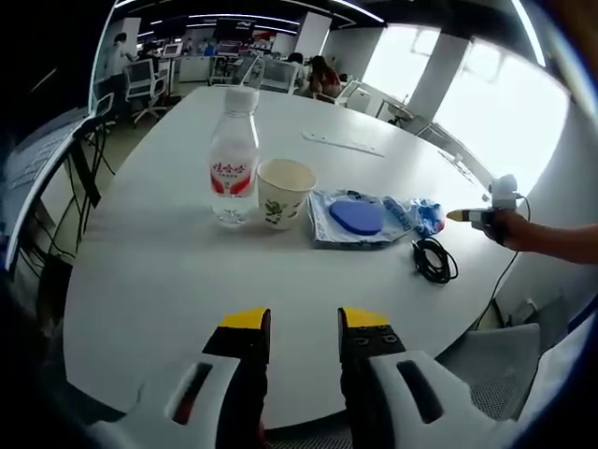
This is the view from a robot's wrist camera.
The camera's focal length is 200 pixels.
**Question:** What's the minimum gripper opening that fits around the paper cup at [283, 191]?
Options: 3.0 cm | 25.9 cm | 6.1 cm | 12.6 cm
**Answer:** 6.1 cm

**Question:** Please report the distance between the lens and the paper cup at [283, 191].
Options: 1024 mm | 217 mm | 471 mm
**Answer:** 217 mm

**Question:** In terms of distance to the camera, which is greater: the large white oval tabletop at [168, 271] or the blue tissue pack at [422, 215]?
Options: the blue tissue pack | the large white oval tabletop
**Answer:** the blue tissue pack

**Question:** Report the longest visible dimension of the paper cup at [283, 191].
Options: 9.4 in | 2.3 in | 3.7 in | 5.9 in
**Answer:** 3.7 in

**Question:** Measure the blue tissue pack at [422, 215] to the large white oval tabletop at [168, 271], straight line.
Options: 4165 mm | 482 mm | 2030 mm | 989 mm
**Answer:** 482 mm

